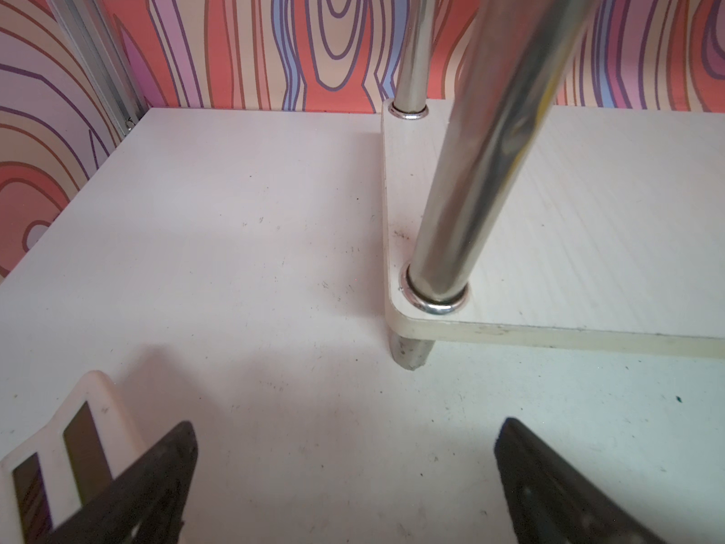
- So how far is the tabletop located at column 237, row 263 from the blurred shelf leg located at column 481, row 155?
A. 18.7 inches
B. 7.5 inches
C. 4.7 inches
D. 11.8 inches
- B.
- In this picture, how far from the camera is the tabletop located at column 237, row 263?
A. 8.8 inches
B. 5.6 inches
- A.
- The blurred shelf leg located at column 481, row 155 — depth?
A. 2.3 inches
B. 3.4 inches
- B.
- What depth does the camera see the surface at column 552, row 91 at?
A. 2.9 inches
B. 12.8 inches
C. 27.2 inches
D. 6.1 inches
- A.
